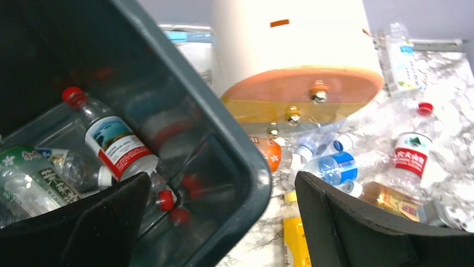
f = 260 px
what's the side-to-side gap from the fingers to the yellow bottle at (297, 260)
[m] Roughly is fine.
0.11 meters to the right

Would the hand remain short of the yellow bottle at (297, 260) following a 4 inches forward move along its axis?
No

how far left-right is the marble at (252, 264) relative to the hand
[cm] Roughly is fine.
4 centimeters to the right

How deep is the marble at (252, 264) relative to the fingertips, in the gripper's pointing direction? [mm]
46 millimeters

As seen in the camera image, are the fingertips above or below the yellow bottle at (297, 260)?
Above

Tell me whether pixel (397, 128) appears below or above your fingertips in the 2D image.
Above

